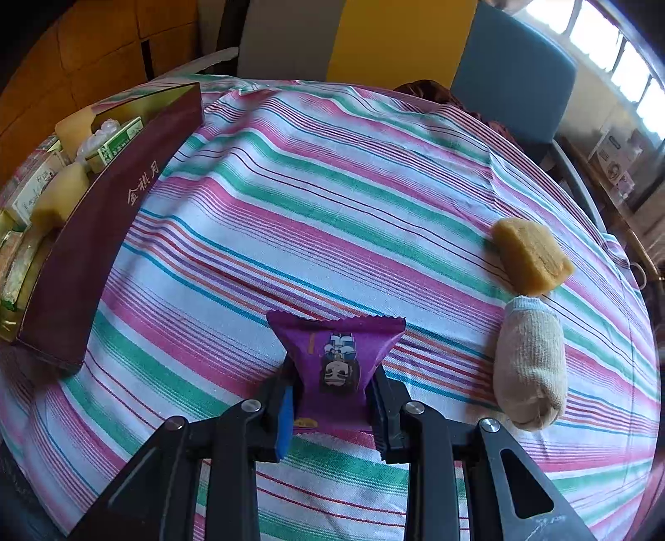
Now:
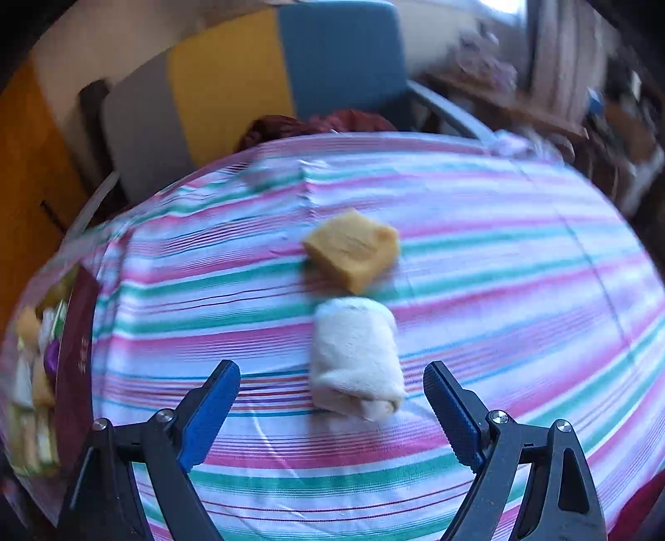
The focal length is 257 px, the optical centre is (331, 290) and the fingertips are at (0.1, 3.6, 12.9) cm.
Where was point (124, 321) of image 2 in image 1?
[233, 171]
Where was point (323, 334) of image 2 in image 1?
[536, 328]
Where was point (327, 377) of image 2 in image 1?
[539, 372]
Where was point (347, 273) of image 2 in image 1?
[544, 280]
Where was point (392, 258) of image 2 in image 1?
[554, 287]
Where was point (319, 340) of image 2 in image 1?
[532, 331]
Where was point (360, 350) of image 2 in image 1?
[559, 359]
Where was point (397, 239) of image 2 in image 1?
[569, 275]
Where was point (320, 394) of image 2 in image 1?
[522, 387]
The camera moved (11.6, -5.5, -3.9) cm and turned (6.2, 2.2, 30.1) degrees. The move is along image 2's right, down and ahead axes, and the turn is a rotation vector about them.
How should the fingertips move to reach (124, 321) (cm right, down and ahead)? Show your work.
Match in image 1: (233, 171)
Lens distortion: too large to triangulate
Estimated depth ~ 21.1 cm
Right of the camera ~ -22.7 cm
Down from the camera ~ 3.4 cm
From the fingertips = (right, down, depth) - fingertips = (-22.7, 3.4, 21.1) - (0.1, 3.6, 12.9) = (-22.8, -0.2, 8.2) cm
Between the fingers? no
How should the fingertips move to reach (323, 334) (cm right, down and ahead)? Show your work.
Match in image 1: (536, 328)
Lens distortion: too large to triangulate
Estimated depth ~ 15.7 cm
Right of the camera = (x - centre x) * depth / focal length = (323 - 331) * 15.7 / 257 = -0.5 cm
Down from the camera = (y - centre y) * depth / focal length = (334 - 290) * 15.7 / 257 = 2.7 cm
From the fingertips = (right, down, depth) - fingertips = (-0.5, 2.7, 15.7) - (0.1, 3.6, 12.9) = (-0.6, -0.9, 2.8) cm
Between the fingers? no
